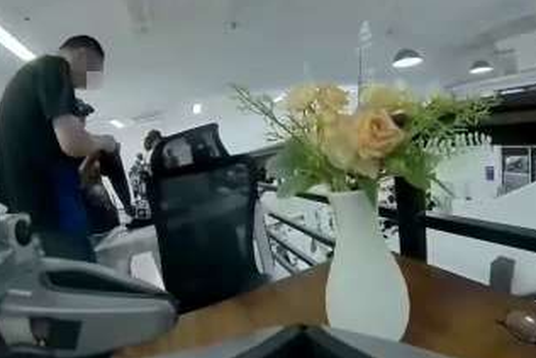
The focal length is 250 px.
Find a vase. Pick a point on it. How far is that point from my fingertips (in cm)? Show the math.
Where the fingertips would meet: at (291, 323), depth: about 10.7 cm
Vase: at (365, 284), depth: about 26.1 cm
Ahead = object depth - fingertip depth = 26.1 - 10.7 = 15.4 cm
Right of the fingertips: about 6.9 cm
Down from the fingertips: about 3.3 cm
Straight-line distance = sqrt(ahead^2 + right^2 + down^2) = sqrt(15.4^2 + 6.9^2 + 3.3^2) = 17.2 cm
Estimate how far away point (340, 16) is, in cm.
371.7
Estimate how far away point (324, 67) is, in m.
4.241
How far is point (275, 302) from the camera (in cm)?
43.3
